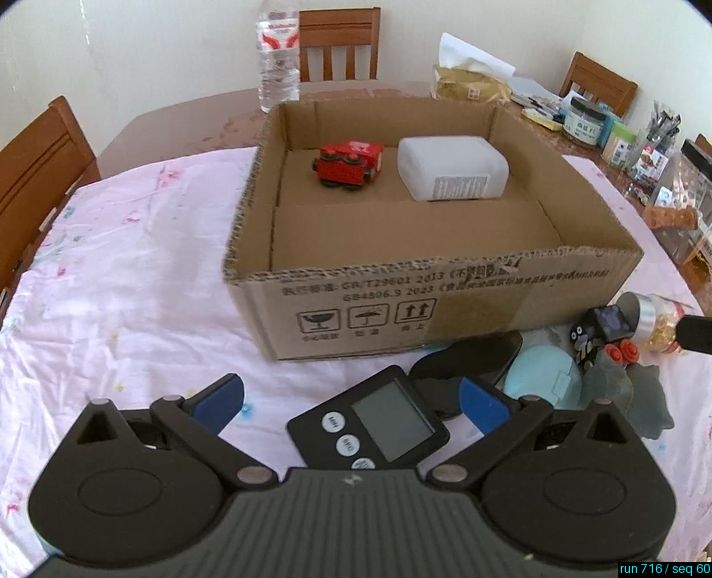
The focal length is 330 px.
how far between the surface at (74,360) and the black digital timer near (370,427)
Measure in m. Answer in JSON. {"answer_m": 0.219}
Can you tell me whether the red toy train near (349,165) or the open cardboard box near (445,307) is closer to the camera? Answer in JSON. {"answer": "open cardboard box"}
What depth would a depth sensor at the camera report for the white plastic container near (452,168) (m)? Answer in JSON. {"answer_m": 0.244}
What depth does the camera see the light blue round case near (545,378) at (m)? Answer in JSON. {"answer_m": 0.165}
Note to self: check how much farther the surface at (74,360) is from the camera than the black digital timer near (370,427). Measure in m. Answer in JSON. {"answer_m": 0.027}
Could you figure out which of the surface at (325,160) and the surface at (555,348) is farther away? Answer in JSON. {"answer": "surface at (325,160)"}
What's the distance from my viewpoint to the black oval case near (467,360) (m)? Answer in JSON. {"answer_m": 0.185}
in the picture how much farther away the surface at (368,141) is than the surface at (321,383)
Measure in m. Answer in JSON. {"answer_m": 0.144}
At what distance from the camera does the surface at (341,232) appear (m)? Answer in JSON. {"answer_m": 0.240}
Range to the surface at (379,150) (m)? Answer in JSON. {"answer_m": 0.276}
